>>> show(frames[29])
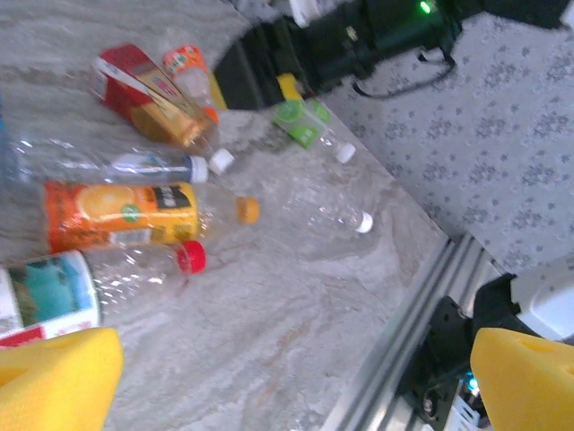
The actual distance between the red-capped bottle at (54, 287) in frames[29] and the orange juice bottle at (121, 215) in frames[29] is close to 8 cm.
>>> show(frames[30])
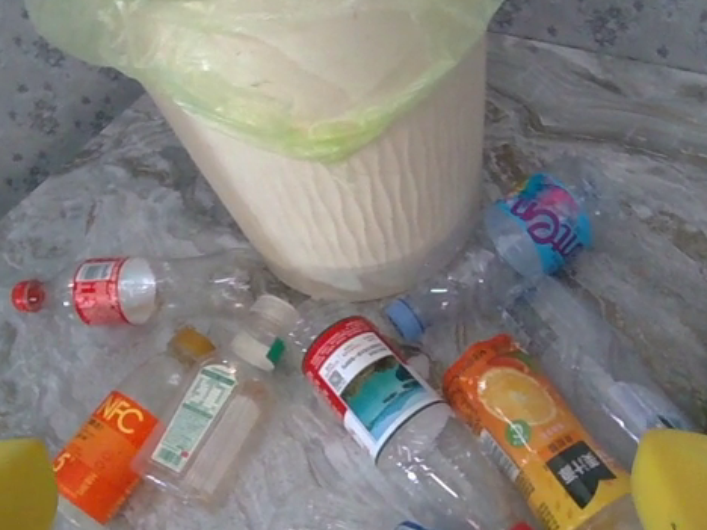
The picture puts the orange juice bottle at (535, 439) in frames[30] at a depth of 36 cm.
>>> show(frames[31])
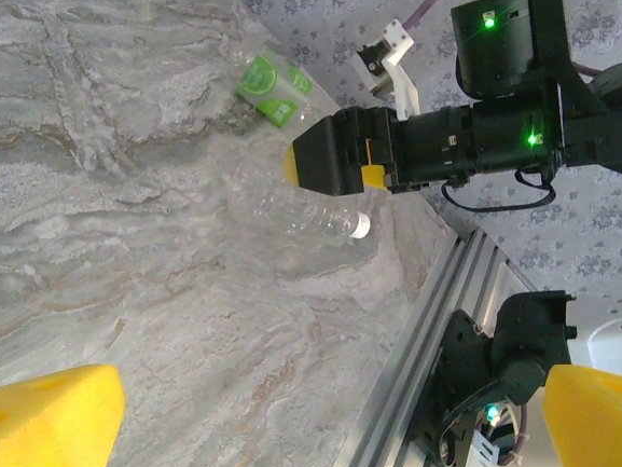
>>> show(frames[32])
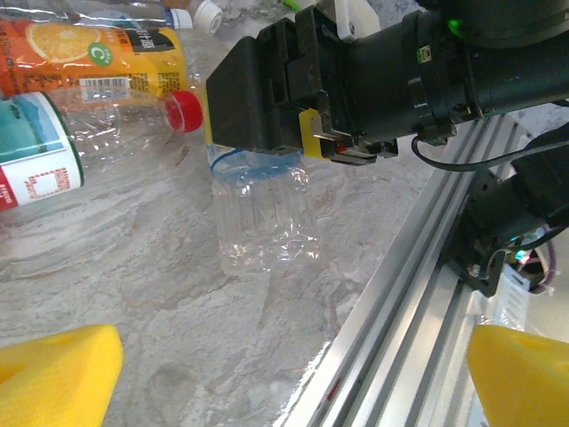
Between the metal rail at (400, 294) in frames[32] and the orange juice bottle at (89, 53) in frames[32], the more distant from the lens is the metal rail.
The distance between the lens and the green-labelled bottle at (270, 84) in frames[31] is 49 cm.
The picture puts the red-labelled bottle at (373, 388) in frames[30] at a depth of 39 cm.
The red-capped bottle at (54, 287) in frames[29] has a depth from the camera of 24 cm.
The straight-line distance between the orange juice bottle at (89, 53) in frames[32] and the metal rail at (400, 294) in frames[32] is 32 cm.
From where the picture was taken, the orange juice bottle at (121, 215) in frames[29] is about 30 cm away.
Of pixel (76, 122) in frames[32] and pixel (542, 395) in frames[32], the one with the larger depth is pixel (76, 122) in frames[32].
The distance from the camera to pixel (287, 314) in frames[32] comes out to 27 cm.
